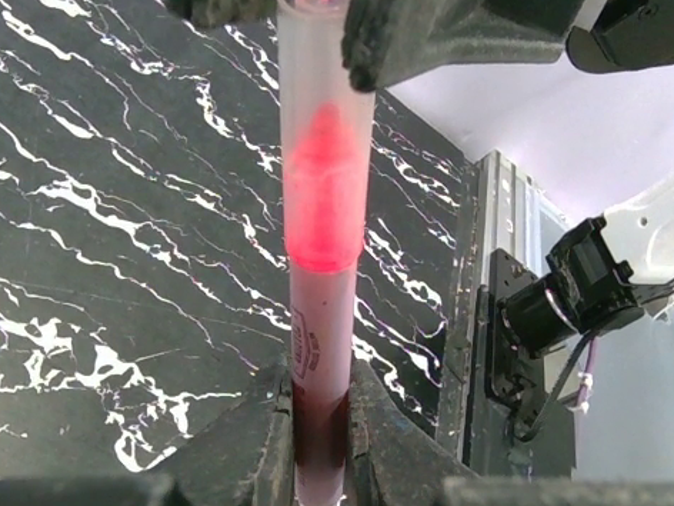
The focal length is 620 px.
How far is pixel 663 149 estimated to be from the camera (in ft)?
2.524

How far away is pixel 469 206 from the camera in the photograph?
711 mm

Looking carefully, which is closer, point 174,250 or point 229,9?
point 229,9

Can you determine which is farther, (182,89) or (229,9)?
(182,89)

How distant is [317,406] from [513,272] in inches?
23.00

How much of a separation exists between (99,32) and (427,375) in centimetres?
37.8

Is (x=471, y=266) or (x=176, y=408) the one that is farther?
(x=471, y=266)

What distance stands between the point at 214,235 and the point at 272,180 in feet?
0.305

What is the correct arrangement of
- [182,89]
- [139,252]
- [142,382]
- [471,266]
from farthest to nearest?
[471,266]
[182,89]
[139,252]
[142,382]

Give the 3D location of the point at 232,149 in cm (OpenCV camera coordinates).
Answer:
(-8.6, -8.4, 51.2)

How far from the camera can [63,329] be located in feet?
1.110

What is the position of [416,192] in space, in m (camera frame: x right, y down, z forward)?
(0.083, -0.063, 0.652)

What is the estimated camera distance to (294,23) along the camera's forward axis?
0.236ft

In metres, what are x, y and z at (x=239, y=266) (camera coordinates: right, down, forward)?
(-0.070, 0.010, 0.444)

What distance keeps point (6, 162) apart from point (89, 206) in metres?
0.053

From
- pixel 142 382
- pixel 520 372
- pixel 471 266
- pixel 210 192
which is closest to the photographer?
pixel 142 382

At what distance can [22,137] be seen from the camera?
392 millimetres

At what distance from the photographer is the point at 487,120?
779 mm

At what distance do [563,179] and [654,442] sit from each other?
34.7cm

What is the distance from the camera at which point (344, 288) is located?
10.6 cm

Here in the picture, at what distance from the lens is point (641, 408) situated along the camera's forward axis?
2.278 ft

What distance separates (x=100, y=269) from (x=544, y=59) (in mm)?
318

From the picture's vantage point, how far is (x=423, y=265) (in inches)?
23.12
